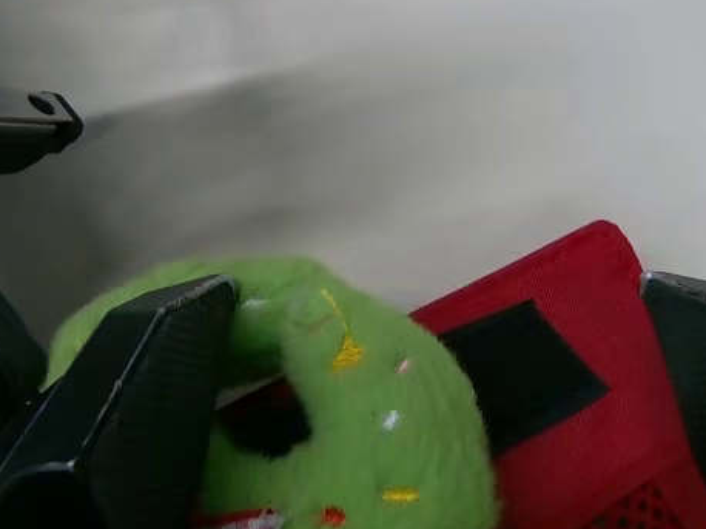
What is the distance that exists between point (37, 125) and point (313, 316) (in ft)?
0.274

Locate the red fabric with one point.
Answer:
(601, 463)

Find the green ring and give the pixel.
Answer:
(386, 509)

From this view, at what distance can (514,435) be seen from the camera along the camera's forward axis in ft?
0.345

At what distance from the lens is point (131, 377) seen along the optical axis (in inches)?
2.59

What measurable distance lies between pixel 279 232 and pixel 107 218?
0.134ft

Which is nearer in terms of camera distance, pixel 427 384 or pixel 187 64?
pixel 427 384

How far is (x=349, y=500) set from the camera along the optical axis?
8.1 centimetres

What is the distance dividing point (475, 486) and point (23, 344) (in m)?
0.069

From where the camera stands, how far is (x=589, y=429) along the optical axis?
105 millimetres

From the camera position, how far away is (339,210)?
150 millimetres

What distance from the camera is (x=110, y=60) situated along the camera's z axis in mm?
170

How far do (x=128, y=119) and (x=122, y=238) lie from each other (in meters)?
0.038

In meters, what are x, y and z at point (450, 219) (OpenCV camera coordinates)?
(0.024, -0.011, 0.146)

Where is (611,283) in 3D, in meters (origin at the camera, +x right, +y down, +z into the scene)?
(0.054, 0.004, 0.125)

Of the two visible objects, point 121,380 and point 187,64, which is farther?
point 187,64

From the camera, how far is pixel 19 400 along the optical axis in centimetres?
8.5

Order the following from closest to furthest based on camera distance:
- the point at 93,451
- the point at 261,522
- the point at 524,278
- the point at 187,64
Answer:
the point at 93,451 < the point at 261,522 < the point at 524,278 < the point at 187,64

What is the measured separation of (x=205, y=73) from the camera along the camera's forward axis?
171 millimetres
